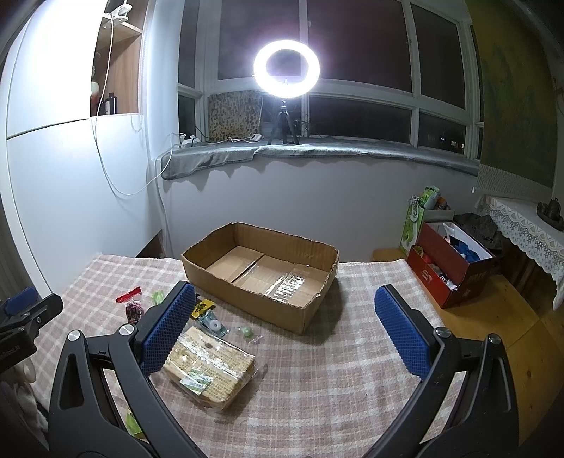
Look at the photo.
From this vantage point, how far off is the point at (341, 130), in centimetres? 141.3
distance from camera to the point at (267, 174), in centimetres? 79.3
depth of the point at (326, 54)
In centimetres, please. 117.7
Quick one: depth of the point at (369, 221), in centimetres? 87.1
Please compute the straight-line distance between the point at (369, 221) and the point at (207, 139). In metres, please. 1.144
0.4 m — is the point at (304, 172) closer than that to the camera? no
